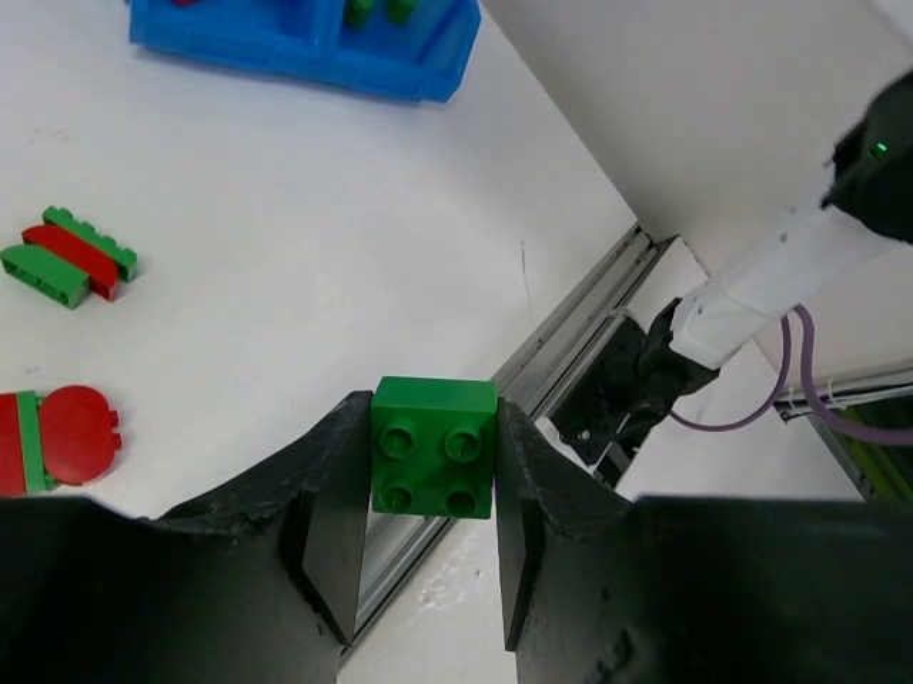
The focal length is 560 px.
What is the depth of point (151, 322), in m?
0.42
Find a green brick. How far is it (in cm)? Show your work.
Position in the image: (432, 426)
Opposite edges: (428, 514), (435, 379)
Size in pixels = sqrt((435 - 428)^2 + (514 - 379)^2) = 135 px
Actual size: about 3.5 cm
Depth = focal length * actual size / size in pixels = 560 * 3.5 / 135 = 14.5 cm
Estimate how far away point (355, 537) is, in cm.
11.7
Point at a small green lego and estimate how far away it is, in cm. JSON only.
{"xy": [30, 264], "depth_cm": 36.6}
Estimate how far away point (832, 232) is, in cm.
36.5
